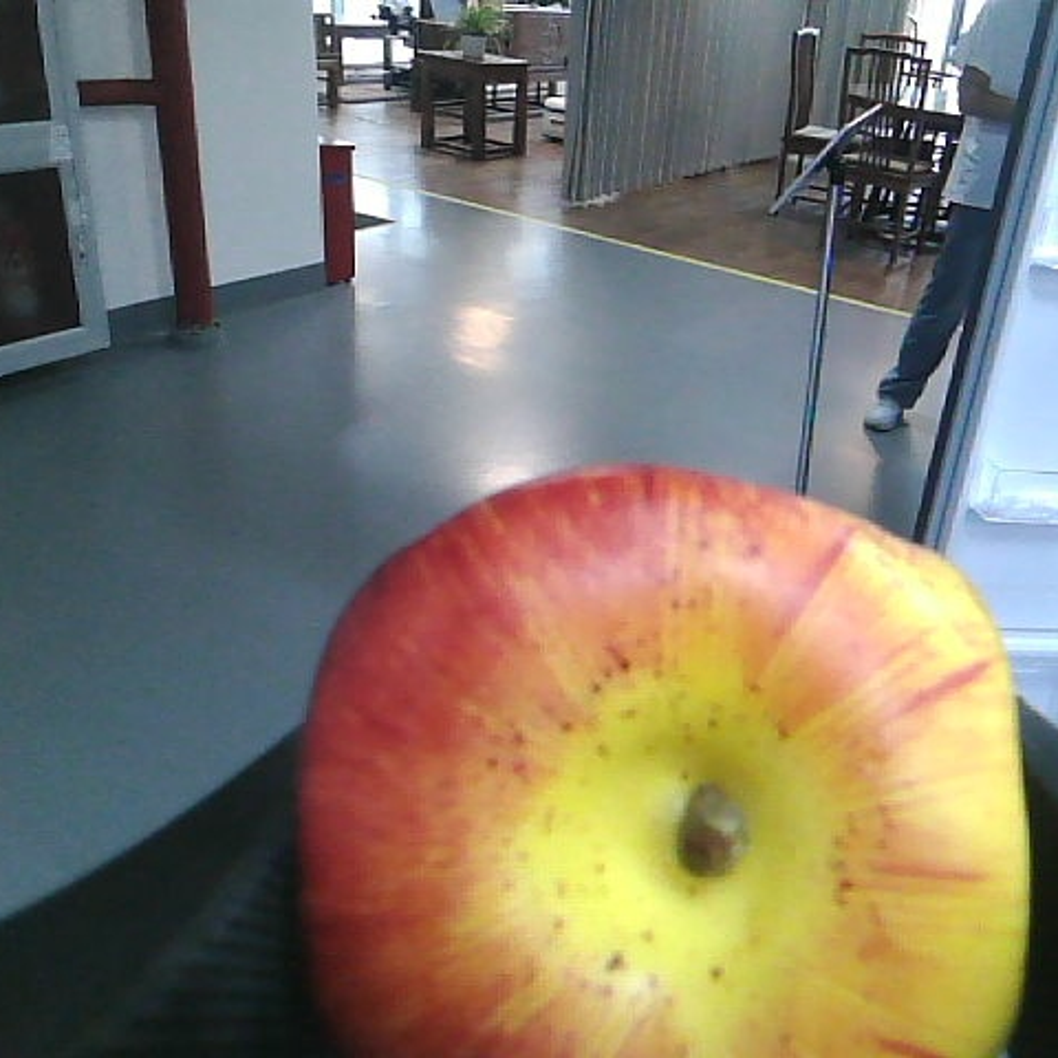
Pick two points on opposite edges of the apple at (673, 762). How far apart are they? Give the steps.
True span ≈ 5.9 cm
Endpoints: (303, 762), (1019, 762)
Span in the image = 1019 - 303 = 716 px
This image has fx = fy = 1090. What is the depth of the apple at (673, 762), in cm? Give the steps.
Depth = focal length × true span / span in the image = 1090 × 5.9 / 716 = 9.0 cm
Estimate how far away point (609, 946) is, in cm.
8.5
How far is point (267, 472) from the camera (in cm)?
297.7
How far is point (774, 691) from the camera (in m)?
0.090
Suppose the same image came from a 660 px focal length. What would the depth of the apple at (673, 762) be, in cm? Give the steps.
Depth = focal length × true span / span in the image = 660 × 5.9 / 716 = 5.4 cm
